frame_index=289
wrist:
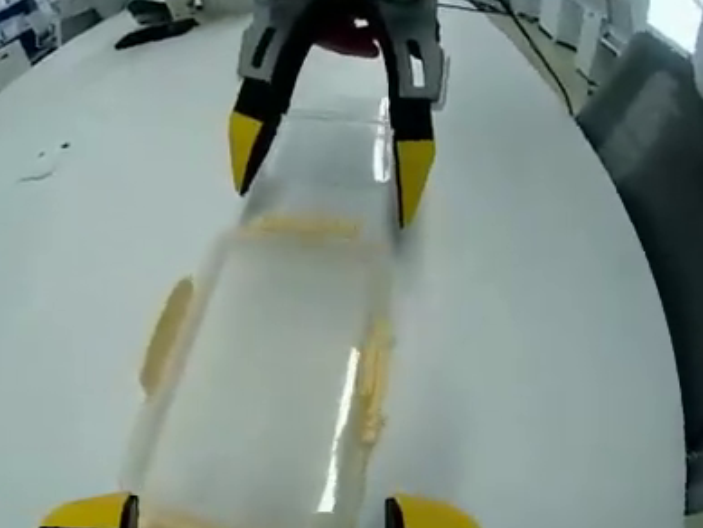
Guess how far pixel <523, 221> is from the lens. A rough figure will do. 26 cm
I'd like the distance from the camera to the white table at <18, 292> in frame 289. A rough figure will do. 20 cm
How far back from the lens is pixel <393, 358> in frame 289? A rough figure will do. 19 cm
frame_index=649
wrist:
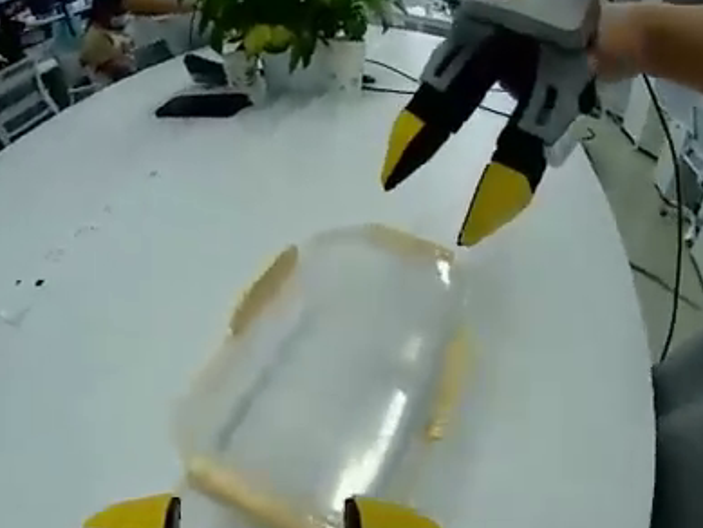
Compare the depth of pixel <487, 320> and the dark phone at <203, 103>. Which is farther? the dark phone at <203, 103>
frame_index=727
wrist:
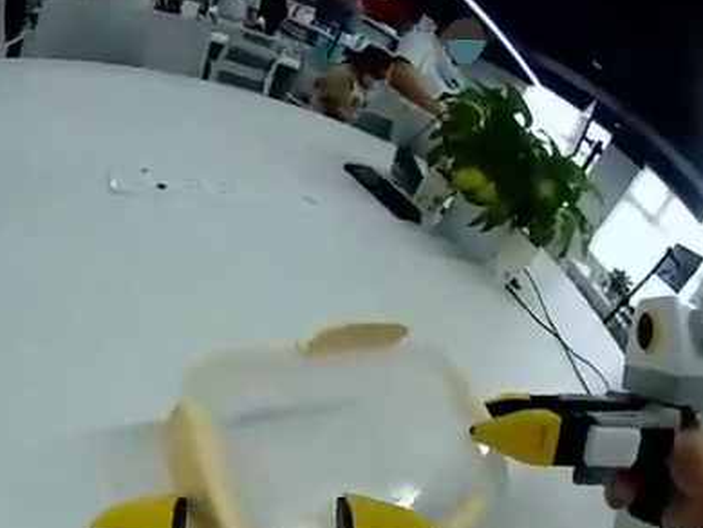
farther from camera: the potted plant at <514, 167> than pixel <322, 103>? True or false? false
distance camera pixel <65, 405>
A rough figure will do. 14 cm
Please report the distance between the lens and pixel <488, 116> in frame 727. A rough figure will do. 62 cm
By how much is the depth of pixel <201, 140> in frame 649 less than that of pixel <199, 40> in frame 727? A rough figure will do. 32 cm
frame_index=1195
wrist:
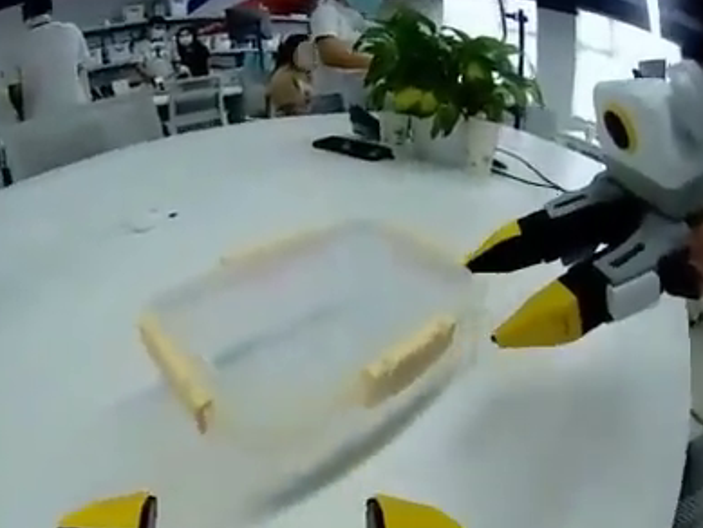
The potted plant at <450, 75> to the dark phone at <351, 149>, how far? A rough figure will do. 26 cm
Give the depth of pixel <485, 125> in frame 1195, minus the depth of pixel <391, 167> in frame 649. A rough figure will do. 48 cm
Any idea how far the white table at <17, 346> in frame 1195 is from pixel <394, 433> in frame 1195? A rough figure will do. 30 cm
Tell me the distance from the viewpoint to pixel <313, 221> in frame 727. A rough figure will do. 46 cm
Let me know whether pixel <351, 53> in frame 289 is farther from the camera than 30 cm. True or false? false
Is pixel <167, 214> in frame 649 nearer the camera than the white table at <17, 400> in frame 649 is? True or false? false
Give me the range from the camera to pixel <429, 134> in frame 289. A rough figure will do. 19 cm
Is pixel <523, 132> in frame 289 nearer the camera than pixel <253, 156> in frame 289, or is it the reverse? pixel <253, 156> in frame 289
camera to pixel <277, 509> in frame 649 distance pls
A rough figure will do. 17 cm
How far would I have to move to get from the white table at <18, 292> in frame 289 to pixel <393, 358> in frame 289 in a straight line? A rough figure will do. 27 cm
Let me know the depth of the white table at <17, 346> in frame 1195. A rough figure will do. 22 cm
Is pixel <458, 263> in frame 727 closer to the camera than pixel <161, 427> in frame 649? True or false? false
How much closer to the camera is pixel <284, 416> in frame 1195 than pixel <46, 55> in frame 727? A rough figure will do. 36 cm
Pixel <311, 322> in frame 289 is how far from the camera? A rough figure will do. 20 cm
